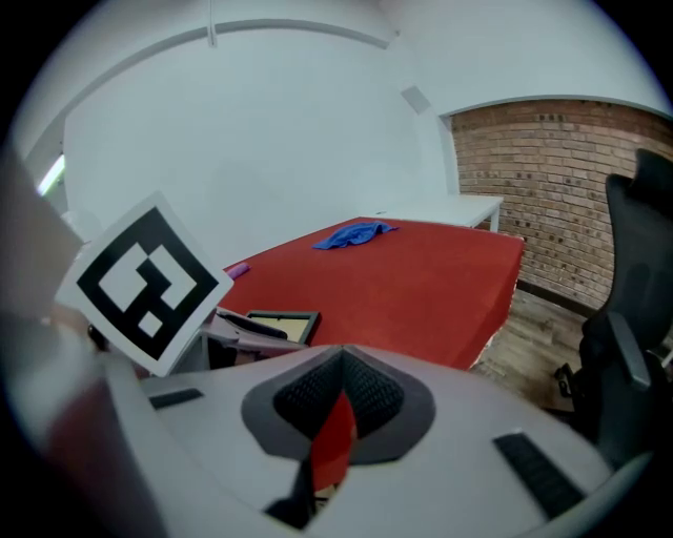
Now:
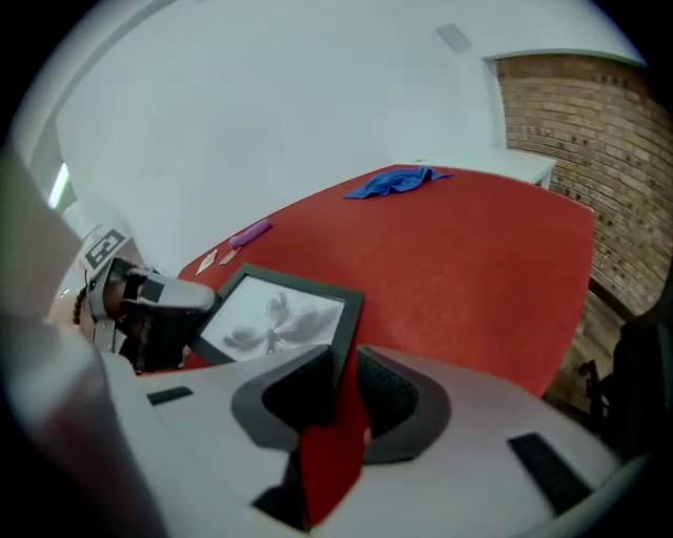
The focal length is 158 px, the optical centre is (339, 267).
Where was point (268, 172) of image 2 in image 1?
[249, 220]
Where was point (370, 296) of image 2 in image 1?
[320, 322]
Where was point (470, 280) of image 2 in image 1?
[388, 307]
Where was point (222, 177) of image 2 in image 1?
[208, 219]
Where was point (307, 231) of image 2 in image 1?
[280, 275]
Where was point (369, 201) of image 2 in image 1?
[331, 251]
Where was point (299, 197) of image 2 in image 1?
[275, 243]
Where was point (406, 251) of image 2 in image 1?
[349, 291]
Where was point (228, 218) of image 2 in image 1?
[209, 257]
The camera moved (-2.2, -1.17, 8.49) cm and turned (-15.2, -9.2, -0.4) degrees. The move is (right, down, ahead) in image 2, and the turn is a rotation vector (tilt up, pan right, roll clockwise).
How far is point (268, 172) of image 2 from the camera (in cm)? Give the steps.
Match in image 1: (249, 220)
Lens distortion: too large to triangulate
Depth ≈ 57.1 cm
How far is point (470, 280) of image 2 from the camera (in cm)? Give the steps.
Match in image 1: (388, 307)
Lens distortion: too large to triangulate
Depth ≈ 13.0 cm
